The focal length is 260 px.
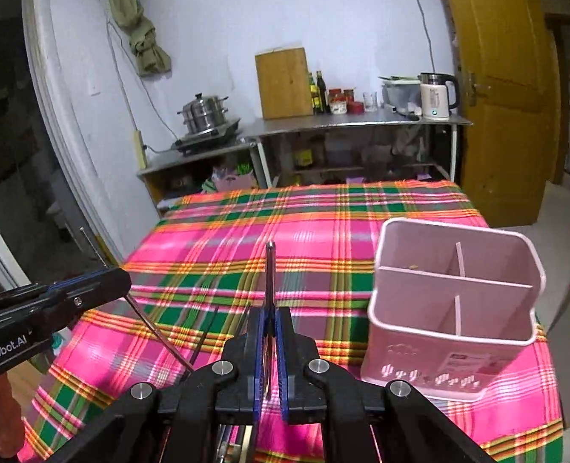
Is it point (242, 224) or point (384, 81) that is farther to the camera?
point (384, 81)

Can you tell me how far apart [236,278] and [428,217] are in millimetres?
362

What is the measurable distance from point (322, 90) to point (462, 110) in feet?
2.663

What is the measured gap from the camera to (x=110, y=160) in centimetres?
112.3

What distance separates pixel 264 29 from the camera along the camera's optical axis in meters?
1.241

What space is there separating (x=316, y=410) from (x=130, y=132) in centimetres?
158.6

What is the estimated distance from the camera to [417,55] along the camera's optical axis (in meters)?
1.184

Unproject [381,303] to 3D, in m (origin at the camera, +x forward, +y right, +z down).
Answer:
(0.204, 0.082, 0.059)

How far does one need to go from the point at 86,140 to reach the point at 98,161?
0.135m

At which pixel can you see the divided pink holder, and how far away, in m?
(456,304), 0.172 m

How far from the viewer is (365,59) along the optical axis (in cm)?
127.3

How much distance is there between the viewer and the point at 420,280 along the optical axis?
0.186 meters

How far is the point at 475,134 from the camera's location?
3.526 feet

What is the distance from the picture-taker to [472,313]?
0.174 meters

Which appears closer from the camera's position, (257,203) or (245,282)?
(245,282)

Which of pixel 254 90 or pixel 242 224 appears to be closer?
pixel 242 224

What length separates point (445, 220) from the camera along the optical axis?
1.381ft

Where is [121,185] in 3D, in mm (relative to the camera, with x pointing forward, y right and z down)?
(1219, -887, -269)
